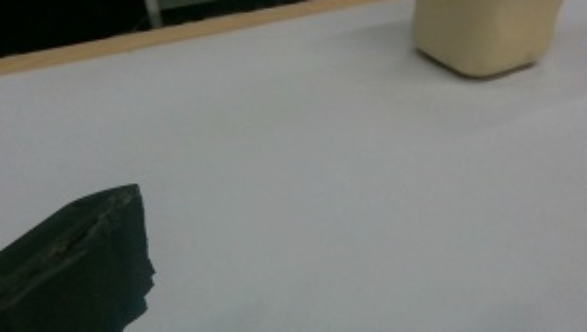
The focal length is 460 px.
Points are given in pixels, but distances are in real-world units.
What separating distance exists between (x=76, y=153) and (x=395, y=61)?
22.7 centimetres

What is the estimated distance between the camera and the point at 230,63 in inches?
14.09

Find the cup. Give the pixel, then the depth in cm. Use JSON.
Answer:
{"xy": [494, 3], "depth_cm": 27.6}

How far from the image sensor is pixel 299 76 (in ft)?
1.10

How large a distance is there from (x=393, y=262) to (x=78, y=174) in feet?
0.57

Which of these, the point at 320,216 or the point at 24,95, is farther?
the point at 24,95

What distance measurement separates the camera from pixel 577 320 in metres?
0.16

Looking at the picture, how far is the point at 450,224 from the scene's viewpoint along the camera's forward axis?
8.03 inches

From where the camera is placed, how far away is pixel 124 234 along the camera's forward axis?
0.08 m

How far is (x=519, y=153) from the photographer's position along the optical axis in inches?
9.61

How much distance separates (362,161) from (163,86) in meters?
0.17

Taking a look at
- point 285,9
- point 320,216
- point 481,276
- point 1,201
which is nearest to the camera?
point 481,276

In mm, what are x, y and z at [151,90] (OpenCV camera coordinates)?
(-99, -52, 329)

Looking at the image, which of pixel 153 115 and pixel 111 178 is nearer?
pixel 111 178

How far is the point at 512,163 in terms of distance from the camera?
23.7cm

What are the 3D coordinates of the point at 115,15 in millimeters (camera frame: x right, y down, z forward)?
(-585, -497, 1575)

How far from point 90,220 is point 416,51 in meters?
0.33

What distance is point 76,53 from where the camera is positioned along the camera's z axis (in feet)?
1.45
